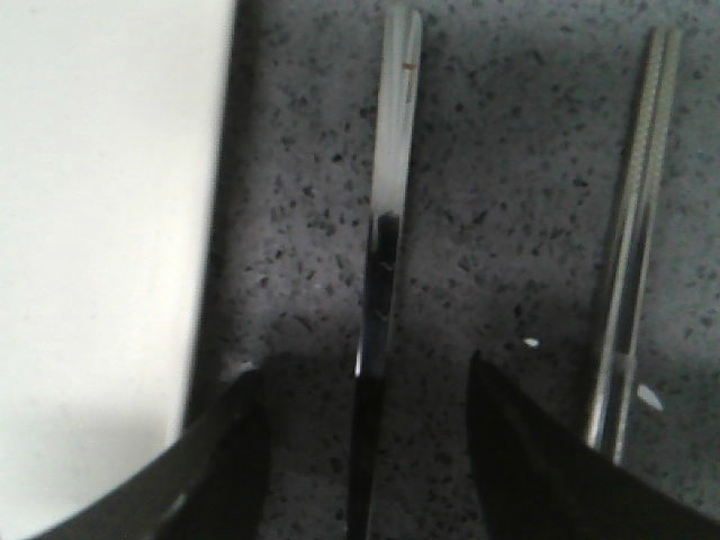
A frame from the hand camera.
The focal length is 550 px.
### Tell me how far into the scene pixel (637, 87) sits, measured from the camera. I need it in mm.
~130 millimeters

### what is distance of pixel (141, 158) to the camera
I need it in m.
~0.123 meters

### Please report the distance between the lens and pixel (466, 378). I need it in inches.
~5.0 inches

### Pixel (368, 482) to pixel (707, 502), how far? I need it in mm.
~80 millimeters

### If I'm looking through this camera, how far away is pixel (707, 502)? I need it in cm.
~13.1 centimeters

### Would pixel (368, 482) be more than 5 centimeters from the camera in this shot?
Yes

